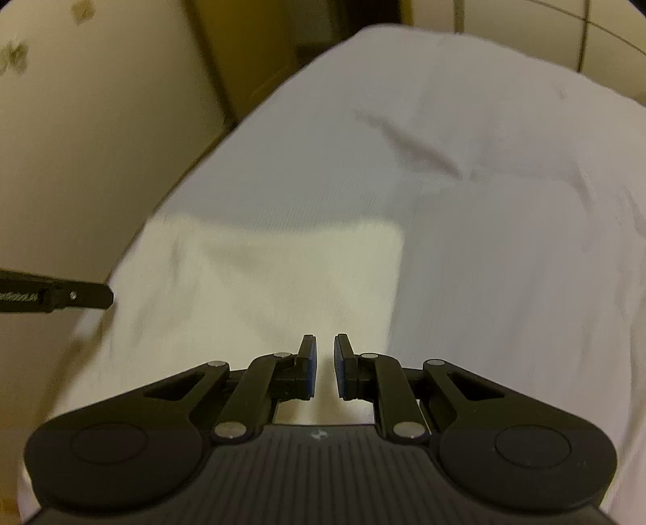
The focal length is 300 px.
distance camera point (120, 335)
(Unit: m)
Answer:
Roughly 0.214m from the viewpoint.
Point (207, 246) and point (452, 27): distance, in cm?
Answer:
That's roughly 203.3cm.
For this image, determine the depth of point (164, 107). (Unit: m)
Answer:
Close to 1.212m.
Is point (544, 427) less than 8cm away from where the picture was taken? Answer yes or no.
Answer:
yes
